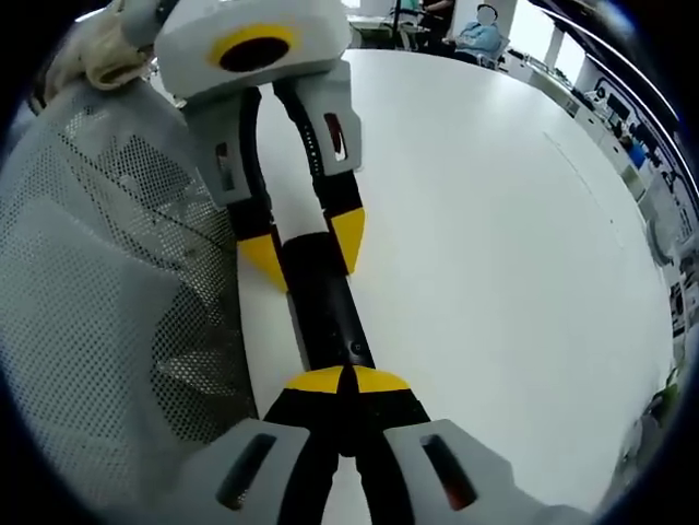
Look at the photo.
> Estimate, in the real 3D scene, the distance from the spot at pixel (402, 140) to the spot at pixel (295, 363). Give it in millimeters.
246 millimeters
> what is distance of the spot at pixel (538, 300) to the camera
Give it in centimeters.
15.1 centimeters
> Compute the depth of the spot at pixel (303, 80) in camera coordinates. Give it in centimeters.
8.6 centimeters
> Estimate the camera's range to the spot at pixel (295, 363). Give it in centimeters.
13.7 centimeters
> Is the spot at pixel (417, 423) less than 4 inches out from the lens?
yes
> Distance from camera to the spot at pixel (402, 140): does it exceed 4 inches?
yes
